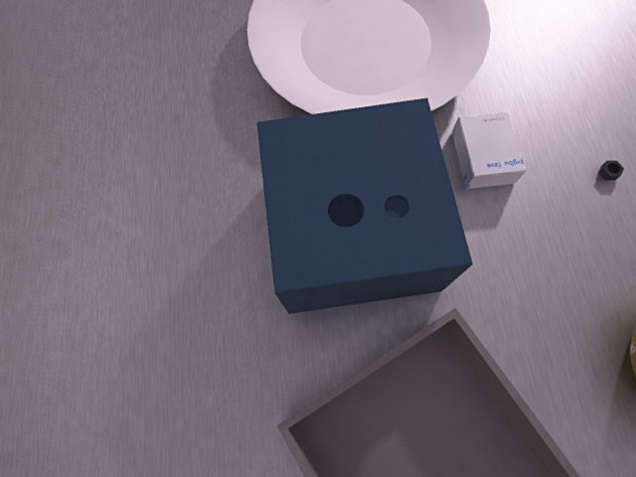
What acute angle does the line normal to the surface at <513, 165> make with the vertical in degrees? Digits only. 0
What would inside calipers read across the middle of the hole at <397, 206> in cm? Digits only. 1.4
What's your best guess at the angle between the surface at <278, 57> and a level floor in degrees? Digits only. 31
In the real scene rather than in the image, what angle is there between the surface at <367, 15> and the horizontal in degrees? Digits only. 0
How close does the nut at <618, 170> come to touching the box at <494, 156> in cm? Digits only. 6.3
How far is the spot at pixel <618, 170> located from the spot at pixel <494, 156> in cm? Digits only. 9.6
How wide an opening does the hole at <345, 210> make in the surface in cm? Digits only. 2.1
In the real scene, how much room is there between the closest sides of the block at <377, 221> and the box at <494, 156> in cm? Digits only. 3.5
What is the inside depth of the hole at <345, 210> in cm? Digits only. 1.0
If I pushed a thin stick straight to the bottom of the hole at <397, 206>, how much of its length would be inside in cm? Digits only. 0.4
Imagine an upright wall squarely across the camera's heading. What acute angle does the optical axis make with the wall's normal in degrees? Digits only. 71
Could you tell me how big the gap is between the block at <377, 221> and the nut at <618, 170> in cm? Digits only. 13.6
